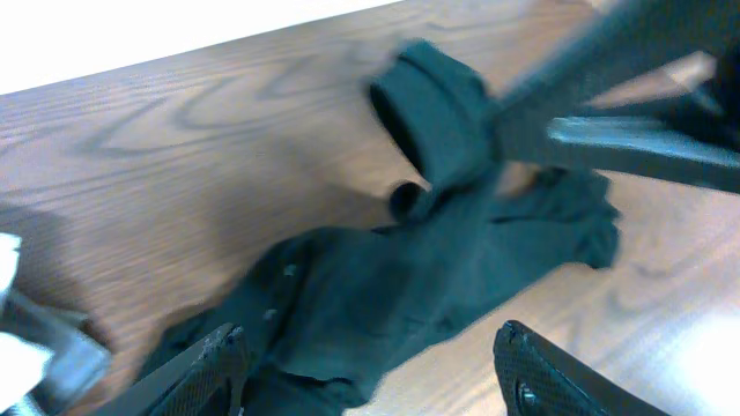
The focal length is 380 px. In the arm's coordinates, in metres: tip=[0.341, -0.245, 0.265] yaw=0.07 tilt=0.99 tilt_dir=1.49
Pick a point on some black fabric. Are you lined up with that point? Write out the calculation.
Black fabric: pixel (353, 296)
Spot straight below the gripper: (299, 395)
Error right in the image ~ 0.040 m
Error up in the image ~ 0.083 m
Image right, in the arm's axes = (cos(yaw), sin(yaw)) = (cos(0.07), sin(0.07)) = (0.998, 0.070)
Image up, in the arm's axes = (-sin(yaw), cos(yaw)) = (-0.070, 0.998)
Move = error right * image right + error up * image up = 0.040 * (0.998, 0.070) + 0.083 * (-0.070, 0.998) = (0.034, 0.086) m
Goal = tip + move = (0.341, -0.245) + (0.034, 0.086) = (0.375, -0.159) m
Length of the move = sqrt(0.034**2 + 0.086**2) = 0.092 m
Lined up (within 0.02 m)? 0.092 >= 0.02, so no
